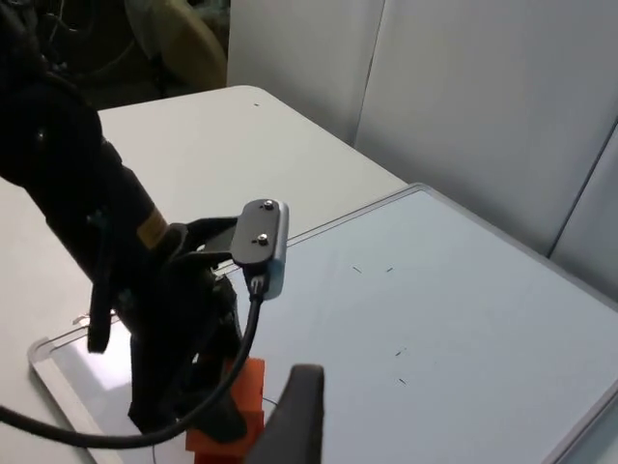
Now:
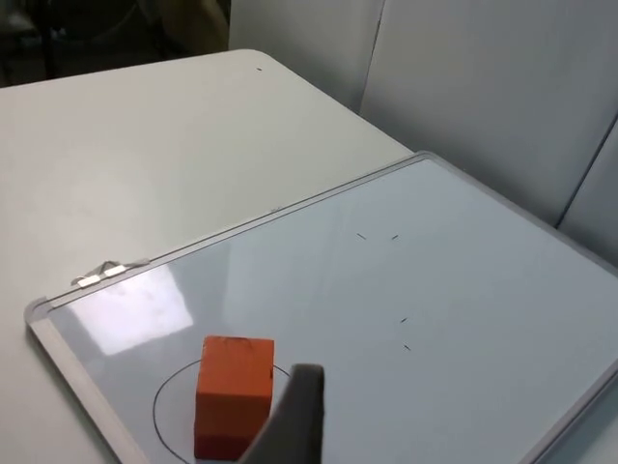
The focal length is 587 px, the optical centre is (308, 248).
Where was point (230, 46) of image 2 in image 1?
[228, 81]
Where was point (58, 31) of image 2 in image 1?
[59, 65]
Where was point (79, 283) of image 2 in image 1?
[81, 322]
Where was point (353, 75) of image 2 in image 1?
[348, 110]
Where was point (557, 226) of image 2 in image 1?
[549, 256]
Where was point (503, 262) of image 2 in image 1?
[497, 293]
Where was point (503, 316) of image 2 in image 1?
[498, 347]
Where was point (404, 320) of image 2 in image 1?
[400, 353]
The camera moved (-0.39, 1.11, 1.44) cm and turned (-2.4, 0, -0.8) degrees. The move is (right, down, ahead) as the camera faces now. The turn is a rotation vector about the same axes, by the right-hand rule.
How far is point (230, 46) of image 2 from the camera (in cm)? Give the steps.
In image 1: (228, 81)
Lens distortion: small
Without the rotation = (228, 81) rotated by (2.4, 0, 0.8) degrees = (230, 53)
Shift in y = 53 - 46 = 7 px, too small to triangulate
Depth: about 125.2 cm
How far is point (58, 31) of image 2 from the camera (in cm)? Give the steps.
In image 1: (59, 65)
Lens distortion: small
Without the rotation = (59, 65) rotated by (2.4, 0, 0.8) degrees = (58, 34)
Shift in y = 34 - 31 = 3 px, too small to triangulate
Depth: about 255.7 cm
